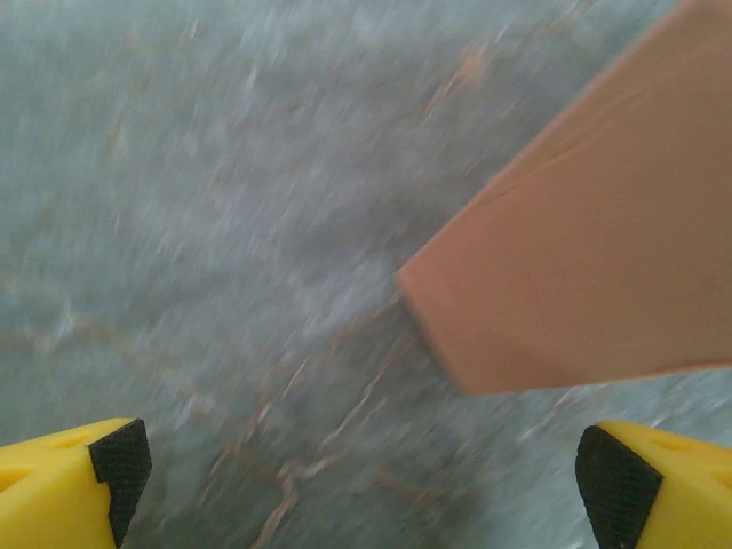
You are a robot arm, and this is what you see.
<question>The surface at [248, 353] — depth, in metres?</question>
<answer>0.117</answer>
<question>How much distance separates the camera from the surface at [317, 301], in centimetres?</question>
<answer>12.6</answer>
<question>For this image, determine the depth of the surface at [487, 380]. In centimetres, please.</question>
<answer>11.4</answer>
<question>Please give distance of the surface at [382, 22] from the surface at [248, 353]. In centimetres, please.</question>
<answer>12.9</answer>
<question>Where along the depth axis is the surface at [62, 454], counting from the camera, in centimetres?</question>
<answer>7.3</answer>
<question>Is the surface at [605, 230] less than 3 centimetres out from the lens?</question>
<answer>no</answer>
